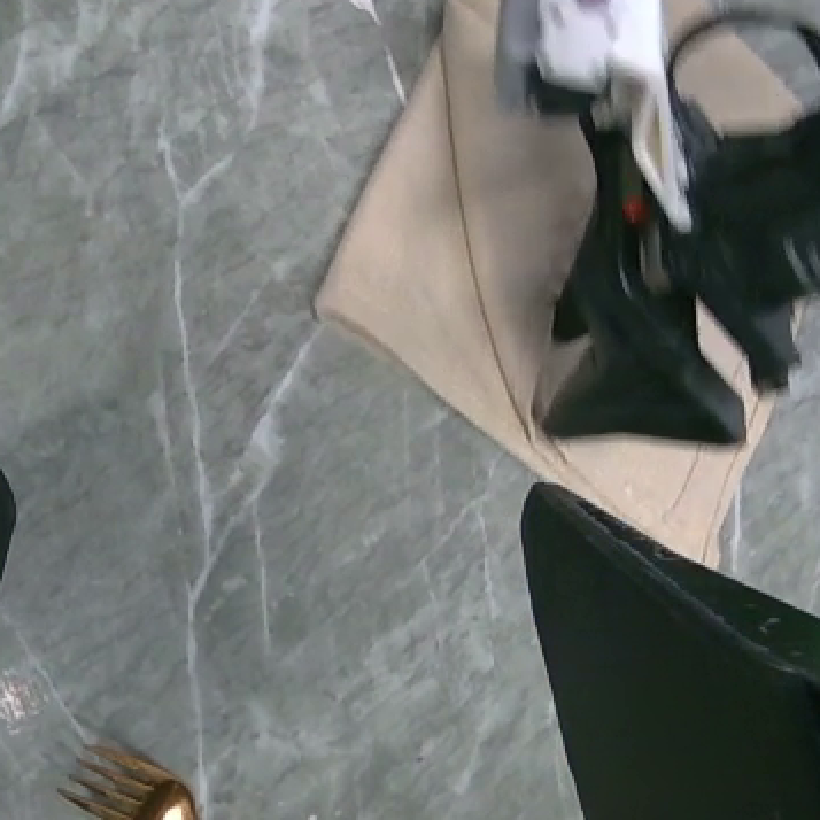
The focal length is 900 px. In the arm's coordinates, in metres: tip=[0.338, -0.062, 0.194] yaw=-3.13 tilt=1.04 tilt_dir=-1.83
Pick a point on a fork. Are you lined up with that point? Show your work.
Fork: pixel (134, 795)
Spot straight below the gripper: (74, 488)
Gap right in the picture ≈ 0.025 m
Gap up in the picture ≈ -0.109 m
Picture right, in the arm's axes = (cos(yaw), sin(yaw)) = (cos(-3.13), sin(-3.13)) = (-1.000, -0.012)
Picture up, in the arm's axes = (-sin(yaw), cos(yaw)) = (0.012, -1.000)
Move = gap right × picture right + gap up × picture up = 0.025 × (-1.000, -0.012) + (-0.109) × (0.012, -1.000) = (-0.026, 0.109) m
New position = tip + move = (0.338, -0.062) + (-0.026, 0.109) = (0.312, 0.047) m
Distance to move = √((-0.026)² + 0.109²) = 0.112 m
Lined up (within 0.02 m)? 0.112 ≥ 0.02, so no
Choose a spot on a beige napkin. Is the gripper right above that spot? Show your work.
Beige napkin: pixel (451, 262)
Spot straight below the gripper: (74, 488)
Gap right in the picture ≈ 0.155 m
Gap up in the picture ≈ 0.096 m
Picture right, in the arm's axes = (cos(yaw), sin(yaw)) = (cos(-3.13), sin(-3.13)) = (-1.000, -0.012)
Picture up, in the arm's axes = (-sin(yaw), cos(yaw)) = (0.012, -1.000)
Move = gap right × picture right + gap up × picture up = 0.155 × (-1.000, -0.012) + 0.096 × (0.012, -1.000) = (-0.154, -0.098) m
New position = tip + move = (0.338, -0.062) + (-0.154, -0.098) = (0.184, -0.160) m
Distance to move = √((-0.154)² + (-0.098)²) = 0.183 m
Lined up (within 0.02 m)? 0.183 ≥ 0.02, so no
